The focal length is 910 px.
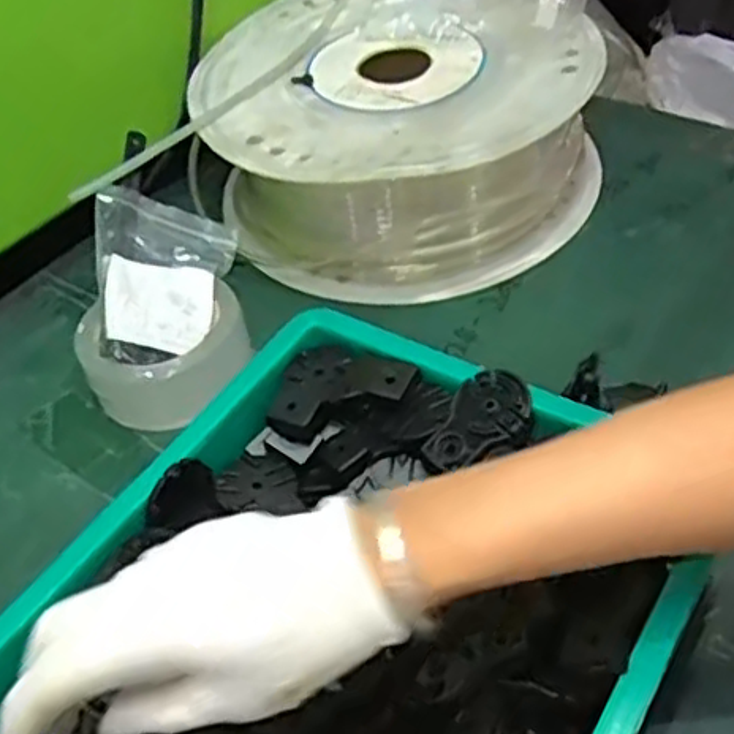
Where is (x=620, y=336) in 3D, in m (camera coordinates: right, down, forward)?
(0.176, -0.021, 0.623)

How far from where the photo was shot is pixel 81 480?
0.576m

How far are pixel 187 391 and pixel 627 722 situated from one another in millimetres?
349

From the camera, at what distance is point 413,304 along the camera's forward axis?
0.653m

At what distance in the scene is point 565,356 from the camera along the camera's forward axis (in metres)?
0.622

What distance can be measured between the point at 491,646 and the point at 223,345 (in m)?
0.300

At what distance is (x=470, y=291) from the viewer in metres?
0.655

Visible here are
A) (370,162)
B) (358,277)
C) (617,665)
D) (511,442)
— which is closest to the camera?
(617,665)

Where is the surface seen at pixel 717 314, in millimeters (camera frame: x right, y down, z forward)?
(241, -36, 616)

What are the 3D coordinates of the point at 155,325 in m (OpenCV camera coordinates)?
(-0.134, -0.027, 0.589)

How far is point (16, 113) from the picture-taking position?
0.632 m

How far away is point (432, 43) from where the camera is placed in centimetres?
69.4

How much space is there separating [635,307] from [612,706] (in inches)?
13.27

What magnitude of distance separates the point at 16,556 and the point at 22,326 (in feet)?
0.658

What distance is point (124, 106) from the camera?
0.693 meters

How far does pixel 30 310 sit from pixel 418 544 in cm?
46.9

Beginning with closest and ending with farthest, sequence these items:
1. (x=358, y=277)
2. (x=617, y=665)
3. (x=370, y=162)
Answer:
1. (x=617, y=665)
2. (x=370, y=162)
3. (x=358, y=277)

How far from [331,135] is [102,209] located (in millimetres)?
161

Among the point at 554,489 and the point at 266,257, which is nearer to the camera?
the point at 554,489

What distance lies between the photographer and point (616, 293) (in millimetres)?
642

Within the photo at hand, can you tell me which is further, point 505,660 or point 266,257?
point 266,257

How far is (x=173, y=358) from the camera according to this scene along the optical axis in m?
0.591
